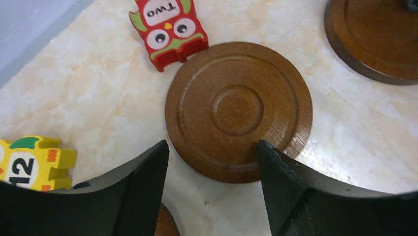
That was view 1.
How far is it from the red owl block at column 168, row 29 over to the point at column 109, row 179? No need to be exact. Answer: 0.13 m.
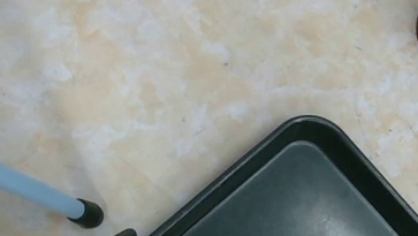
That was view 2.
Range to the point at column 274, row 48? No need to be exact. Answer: 0.46 m.
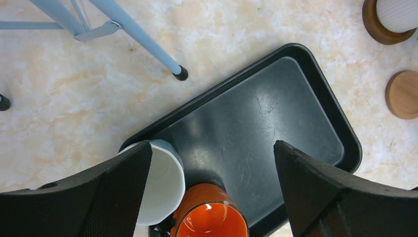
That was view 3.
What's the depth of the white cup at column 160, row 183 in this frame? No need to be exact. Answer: 0.29 m.
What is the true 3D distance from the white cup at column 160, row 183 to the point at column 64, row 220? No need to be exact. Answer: 0.24 m.
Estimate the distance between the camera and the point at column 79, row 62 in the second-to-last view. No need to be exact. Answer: 0.43 m.
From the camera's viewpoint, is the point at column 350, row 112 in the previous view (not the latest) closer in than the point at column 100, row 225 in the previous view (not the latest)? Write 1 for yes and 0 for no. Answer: 0
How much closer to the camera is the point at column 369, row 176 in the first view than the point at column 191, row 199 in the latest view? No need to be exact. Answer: 0.13 m.
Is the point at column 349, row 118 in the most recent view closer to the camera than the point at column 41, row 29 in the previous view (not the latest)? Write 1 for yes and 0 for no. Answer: 1
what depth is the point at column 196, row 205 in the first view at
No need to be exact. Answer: 0.16 m.
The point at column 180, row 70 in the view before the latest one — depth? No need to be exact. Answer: 0.44 m.
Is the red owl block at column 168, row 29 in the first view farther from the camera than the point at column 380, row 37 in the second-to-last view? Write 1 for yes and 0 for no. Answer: 0
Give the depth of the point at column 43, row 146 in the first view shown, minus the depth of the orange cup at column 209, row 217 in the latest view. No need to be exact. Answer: -0.17 m.
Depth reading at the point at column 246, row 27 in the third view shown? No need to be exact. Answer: 0.35 m.
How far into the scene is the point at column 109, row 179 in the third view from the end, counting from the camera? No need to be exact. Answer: 0.08 m.
